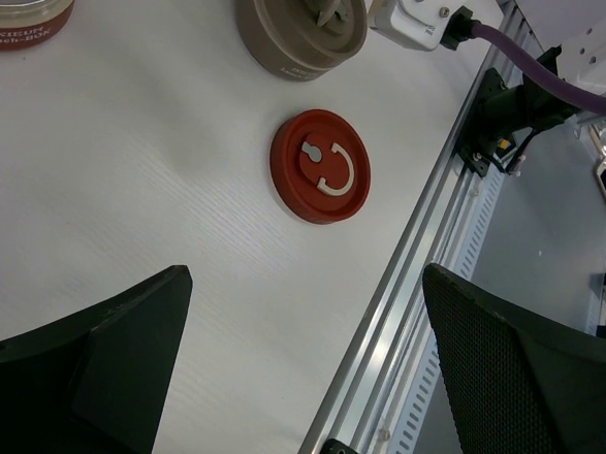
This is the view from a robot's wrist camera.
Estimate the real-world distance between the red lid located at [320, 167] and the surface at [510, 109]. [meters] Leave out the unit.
0.337
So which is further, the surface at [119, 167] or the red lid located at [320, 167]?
red lid located at [320, 167]
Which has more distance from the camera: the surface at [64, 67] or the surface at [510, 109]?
surface at [510, 109]
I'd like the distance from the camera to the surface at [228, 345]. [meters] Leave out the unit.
0.334
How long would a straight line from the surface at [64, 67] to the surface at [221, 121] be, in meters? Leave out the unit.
0.124
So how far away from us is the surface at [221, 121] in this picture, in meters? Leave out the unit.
0.357
